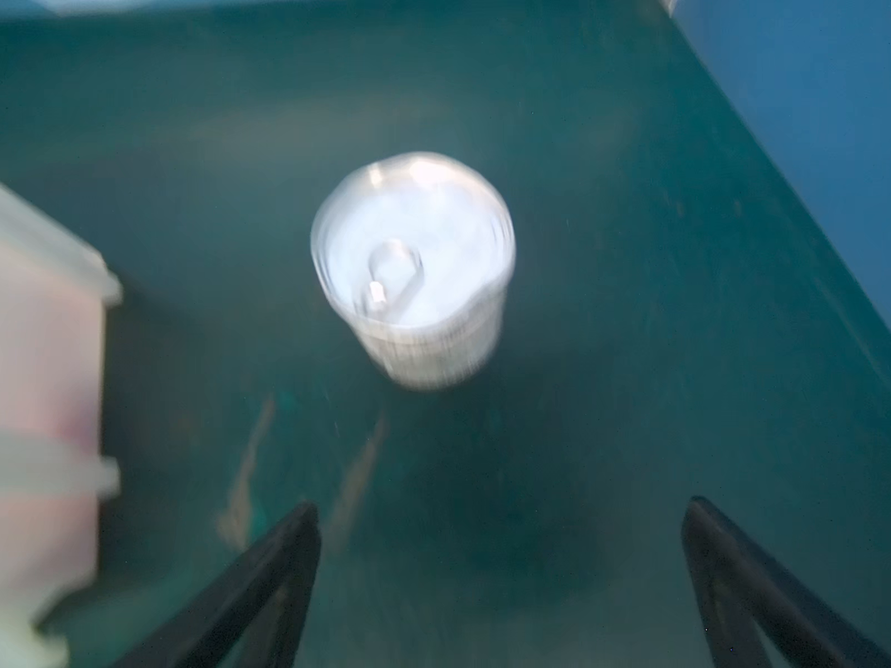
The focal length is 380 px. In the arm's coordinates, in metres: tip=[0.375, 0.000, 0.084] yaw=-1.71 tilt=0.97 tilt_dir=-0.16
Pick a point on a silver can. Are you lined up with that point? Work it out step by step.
Silver can: pixel (417, 260)
Going straight down, the gripper lands at: (480, 528)
Offset right in the picture ≈ -0.026 m
Offset up in the picture ≈ 0.087 m
Picture right, in the arm's axes = (cos(yaw), sin(yaw)) = (cos(-1.71), sin(-1.71)) = (-0.139, -0.990)
Picture up, in the arm's axes = (-sin(yaw), cos(yaw)) = (0.990, -0.139)
Move = offset right × picture right + offset up × picture up = -0.026 × (-0.139, -0.990) + 0.087 × (0.990, -0.139) = (0.090, 0.014) m
Target = tip + move = (0.375, 0.000) + (0.090, 0.014) = (0.465, 0.014) m
Length of the move = √(0.090² + 0.014²) = 0.091 m
Lined up (within 0.02 m)? 0.091 ≥ 0.02, so no
